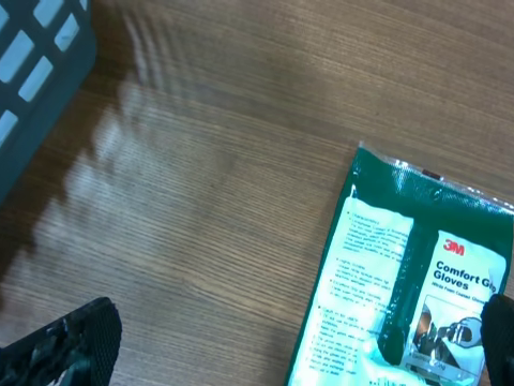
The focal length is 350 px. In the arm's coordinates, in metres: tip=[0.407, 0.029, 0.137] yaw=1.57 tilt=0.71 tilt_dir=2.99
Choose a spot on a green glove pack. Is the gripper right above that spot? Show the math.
Green glove pack: pixel (416, 262)
Spot straight below the gripper: (272, 294)
Gap right in the image ~ 0.097 m
Gap up in the image ~ 0.022 m
Image right, in the arm's axes = (cos(yaw), sin(yaw)) = (cos(1.57), sin(1.57)) = (0.001, 1.000)
Image up, in the arm's axes = (-sin(yaw), cos(yaw)) = (-1.000, 0.001)
Move = gap right * image right + gap up * image up = 0.097 * (0.001, 1.000) + 0.022 * (-1.000, 0.001) = (-0.022, 0.097) m
Goal = tip + move = (0.407, 0.029) + (-0.022, 0.097) = (0.385, 0.126) m
Length of the move = sqrt((-0.022)**2 + 0.097**2) = 0.099 m
Lined up (within 0.02 m)? 0.099 >= 0.02, so no
